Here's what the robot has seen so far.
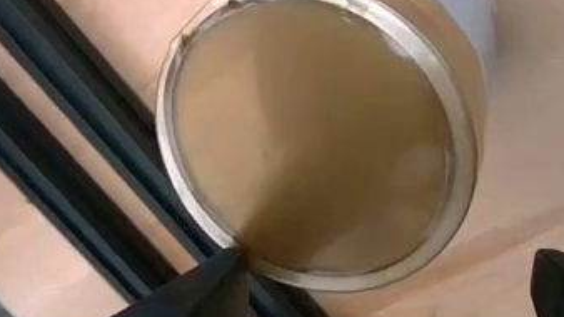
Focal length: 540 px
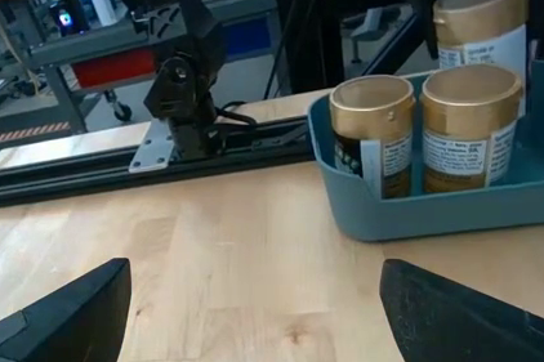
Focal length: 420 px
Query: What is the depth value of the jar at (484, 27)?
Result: 0.281 meters
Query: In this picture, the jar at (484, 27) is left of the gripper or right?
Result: Right
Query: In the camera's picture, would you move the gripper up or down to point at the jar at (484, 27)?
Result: Up
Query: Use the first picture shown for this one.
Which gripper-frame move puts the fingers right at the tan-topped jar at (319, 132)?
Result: Left by 0.014 meters / up by 0.033 meters / back by 0.007 meters
